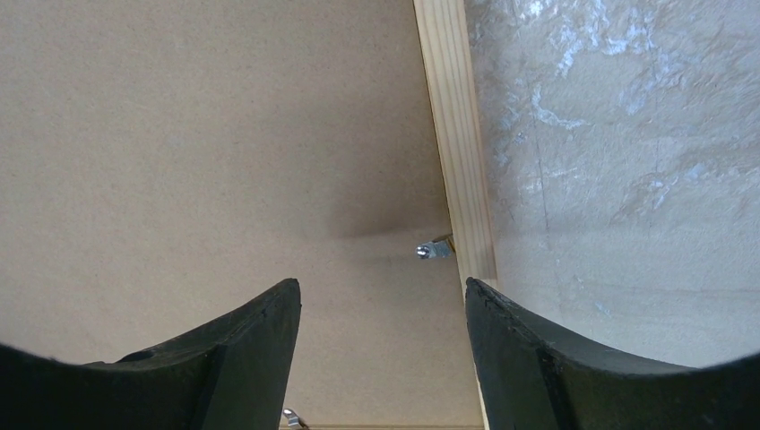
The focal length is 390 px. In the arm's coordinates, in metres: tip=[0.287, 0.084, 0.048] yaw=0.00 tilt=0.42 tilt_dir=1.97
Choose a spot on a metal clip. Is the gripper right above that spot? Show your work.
Metal clip: pixel (436, 248)
Where the gripper would land: (393, 252)
Gap right in the picture ≈ 0.019 m
Gap up in the picture ≈ 0.005 m
Picture right, in the arm's axes = (cos(yaw), sin(yaw)) = (cos(0.00), sin(0.00)) = (1.000, 0.000)
Picture up, in the arm's axes = (-sin(yaw), cos(yaw)) = (0.000, 1.000)
Move = gap right × picture right + gap up × picture up = 0.019 × (1.000, 0.000) + 0.005 × (0.000, 1.000) = (0.019, 0.005) m
Goal = tip + move = (0.287, 0.084) + (0.019, 0.005) = (0.306, 0.089) m
Length of the move = √(0.019² + 0.005²) = 0.01965 m
Lined up (within 0.02 m)? 0.01965 < 0.02, so yes
